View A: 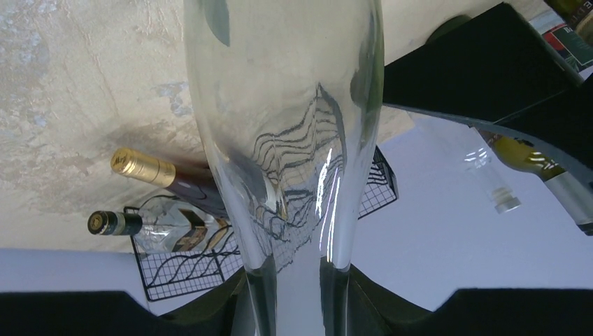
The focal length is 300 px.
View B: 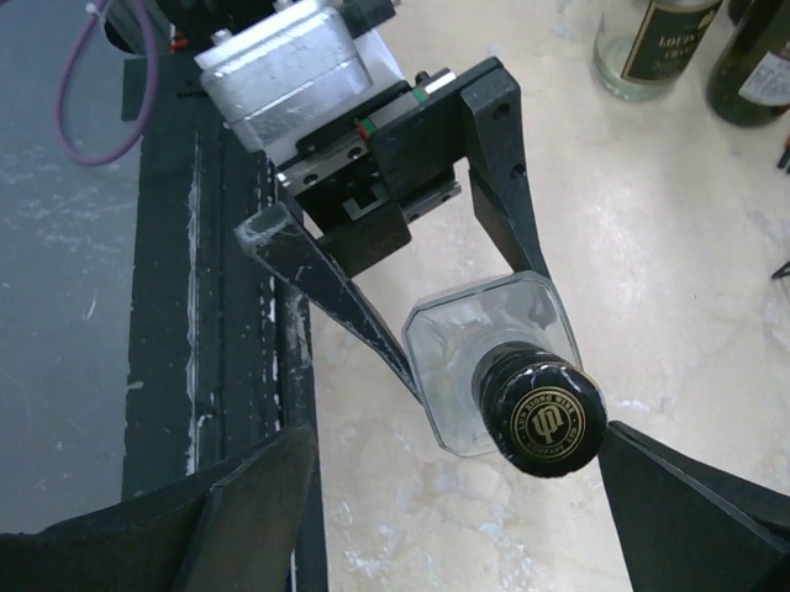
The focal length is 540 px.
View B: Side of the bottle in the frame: right.
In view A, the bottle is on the left.
